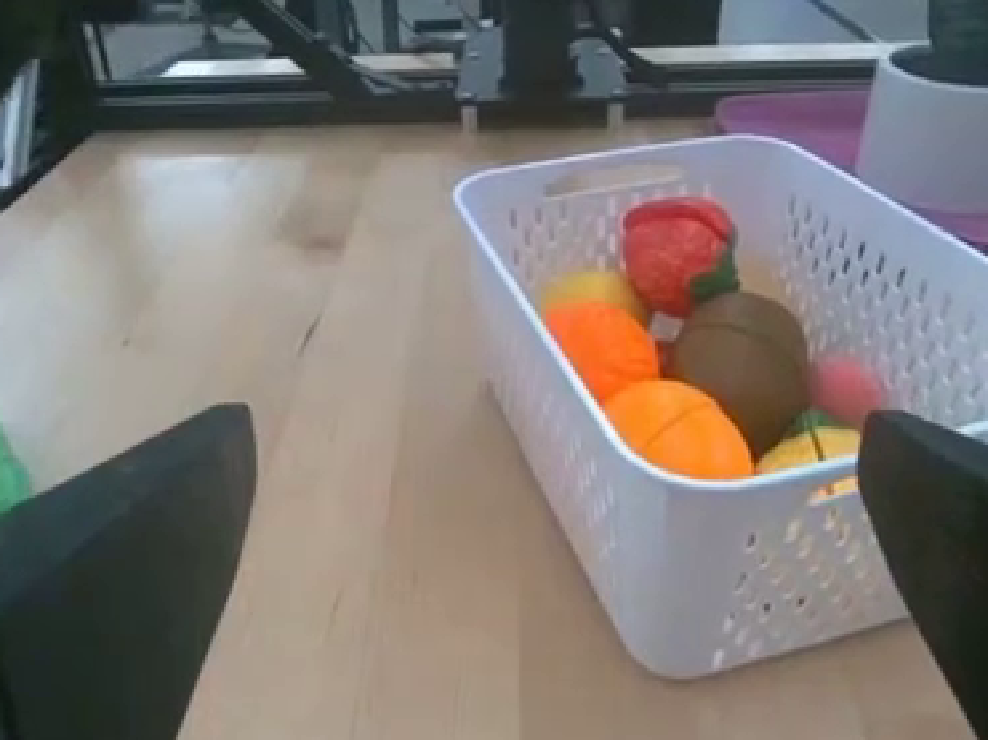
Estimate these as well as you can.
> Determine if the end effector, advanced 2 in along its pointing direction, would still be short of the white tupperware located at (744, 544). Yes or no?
yes
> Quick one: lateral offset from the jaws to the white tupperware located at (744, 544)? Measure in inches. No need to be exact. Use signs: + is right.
+2
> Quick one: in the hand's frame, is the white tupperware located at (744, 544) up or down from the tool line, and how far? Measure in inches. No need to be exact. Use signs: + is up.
-3
